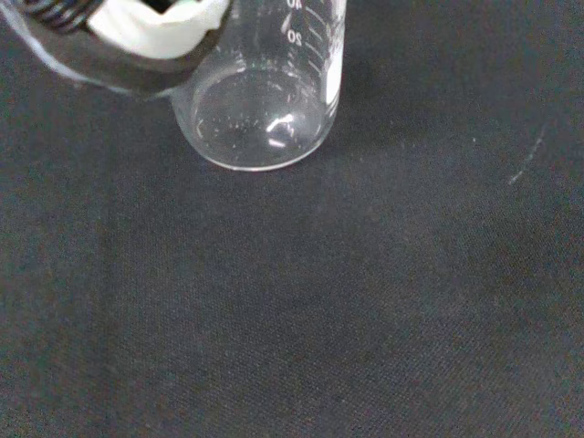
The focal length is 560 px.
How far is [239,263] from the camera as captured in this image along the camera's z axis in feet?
0.494

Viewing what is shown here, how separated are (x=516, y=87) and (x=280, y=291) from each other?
0.389ft

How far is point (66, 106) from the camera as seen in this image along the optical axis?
0.186 metres

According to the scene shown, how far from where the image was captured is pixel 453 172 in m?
0.173

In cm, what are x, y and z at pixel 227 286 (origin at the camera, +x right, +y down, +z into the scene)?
(-1.8, 1.8, 14.6)

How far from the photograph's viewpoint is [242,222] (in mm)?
159

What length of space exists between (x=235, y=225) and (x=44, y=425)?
0.222 ft

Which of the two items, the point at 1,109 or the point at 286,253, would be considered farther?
the point at 1,109

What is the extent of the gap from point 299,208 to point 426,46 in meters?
0.093

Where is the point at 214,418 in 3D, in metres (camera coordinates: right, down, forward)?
(-0.018, 0.045, 0.126)

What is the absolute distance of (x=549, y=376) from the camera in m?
0.134

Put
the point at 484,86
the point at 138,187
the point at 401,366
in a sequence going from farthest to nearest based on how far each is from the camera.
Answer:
1. the point at 484,86
2. the point at 138,187
3. the point at 401,366

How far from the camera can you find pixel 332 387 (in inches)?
5.15

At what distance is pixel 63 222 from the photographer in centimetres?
15.7

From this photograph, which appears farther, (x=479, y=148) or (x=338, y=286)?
(x=479, y=148)

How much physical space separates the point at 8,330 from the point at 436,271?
0.360ft

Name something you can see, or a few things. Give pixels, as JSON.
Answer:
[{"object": "beaker", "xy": [265, 101]}]

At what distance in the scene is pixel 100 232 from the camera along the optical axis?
155 millimetres
